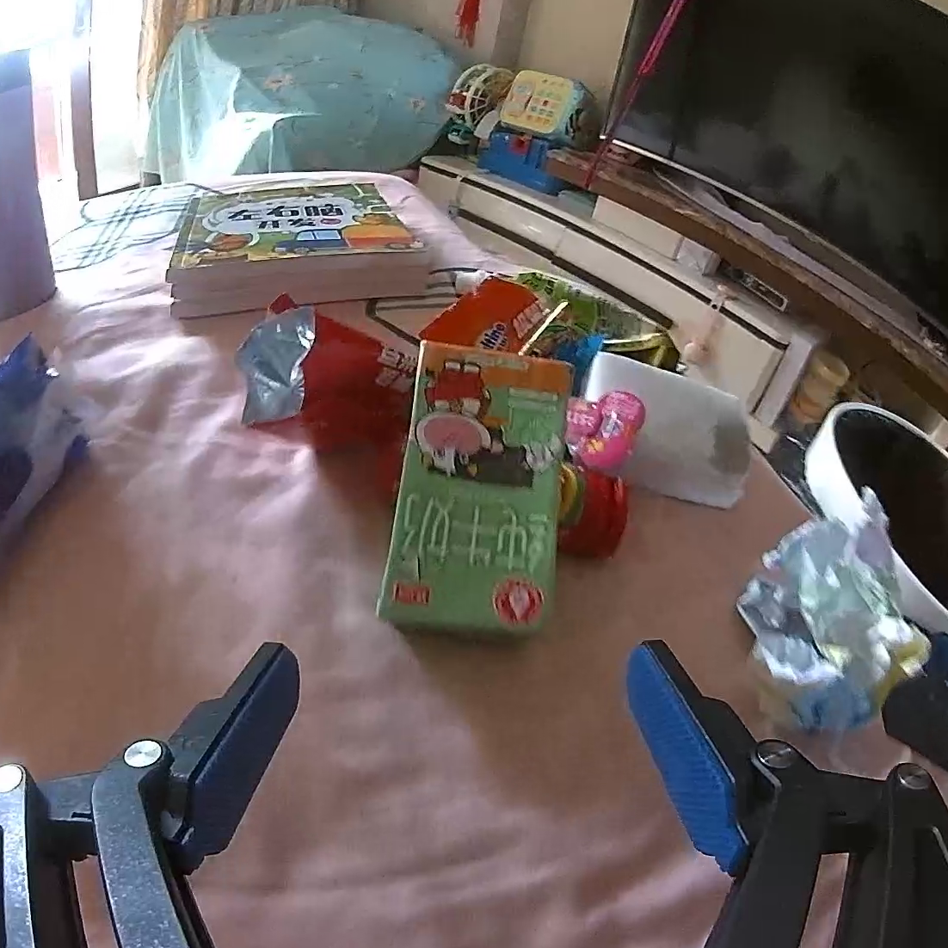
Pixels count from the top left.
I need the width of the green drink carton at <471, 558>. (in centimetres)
4.4 cm
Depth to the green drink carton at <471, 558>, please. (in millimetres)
141 mm
